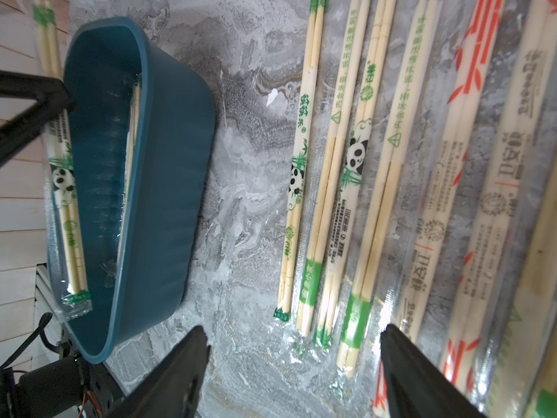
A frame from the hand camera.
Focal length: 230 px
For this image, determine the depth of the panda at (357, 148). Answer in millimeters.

The depth is 134 millimeters.

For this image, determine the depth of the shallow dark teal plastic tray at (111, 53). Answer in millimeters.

The depth is 215 millimeters.

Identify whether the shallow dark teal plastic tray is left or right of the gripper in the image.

Looks like left.

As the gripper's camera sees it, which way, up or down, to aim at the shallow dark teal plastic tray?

Head up to aim at the shallow dark teal plastic tray.

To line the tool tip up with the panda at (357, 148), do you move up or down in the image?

Up.

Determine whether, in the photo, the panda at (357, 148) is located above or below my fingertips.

In the photo, the panda at (357, 148) is above the fingertips.

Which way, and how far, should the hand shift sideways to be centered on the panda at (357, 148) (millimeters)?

Just about 33 millimeters right.

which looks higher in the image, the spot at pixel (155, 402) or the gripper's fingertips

In the image, the gripper's fingertips appear higher than the spot at pixel (155, 402).

